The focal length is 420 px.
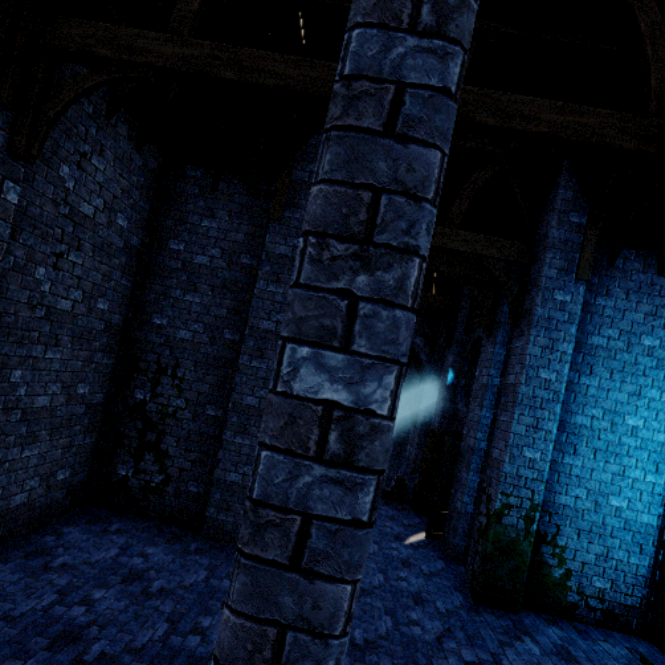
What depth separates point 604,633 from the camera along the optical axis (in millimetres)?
7419

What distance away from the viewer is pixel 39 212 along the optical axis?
5.87 metres

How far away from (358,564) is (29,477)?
712 centimetres

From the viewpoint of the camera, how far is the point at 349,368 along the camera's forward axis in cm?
154

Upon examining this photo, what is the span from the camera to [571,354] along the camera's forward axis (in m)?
8.21

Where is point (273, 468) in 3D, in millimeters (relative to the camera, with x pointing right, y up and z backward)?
(-216, -502, -1512)

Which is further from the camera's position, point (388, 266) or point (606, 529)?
point (606, 529)

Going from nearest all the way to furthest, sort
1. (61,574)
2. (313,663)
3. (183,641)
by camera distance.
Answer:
(313,663) → (183,641) → (61,574)

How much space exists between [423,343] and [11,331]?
13.7m

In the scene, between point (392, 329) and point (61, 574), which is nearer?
point (392, 329)

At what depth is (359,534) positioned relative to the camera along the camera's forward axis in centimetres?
148

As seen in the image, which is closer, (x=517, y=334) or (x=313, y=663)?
(x=313, y=663)

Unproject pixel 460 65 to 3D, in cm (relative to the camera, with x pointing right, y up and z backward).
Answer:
(48, 100, -171)

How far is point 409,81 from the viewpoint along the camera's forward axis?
1.67 m

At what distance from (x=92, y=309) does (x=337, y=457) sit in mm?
7241

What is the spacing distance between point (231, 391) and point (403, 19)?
7394 mm

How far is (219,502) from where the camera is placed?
7.79m

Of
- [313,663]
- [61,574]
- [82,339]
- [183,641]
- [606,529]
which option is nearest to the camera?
[313,663]

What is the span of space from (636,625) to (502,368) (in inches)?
213

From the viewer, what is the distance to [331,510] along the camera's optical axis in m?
1.48

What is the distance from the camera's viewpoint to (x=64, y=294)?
6.60m

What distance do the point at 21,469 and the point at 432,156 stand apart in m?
7.43

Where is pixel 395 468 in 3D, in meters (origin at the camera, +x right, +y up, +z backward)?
(3.36, -7.33, -22.20)
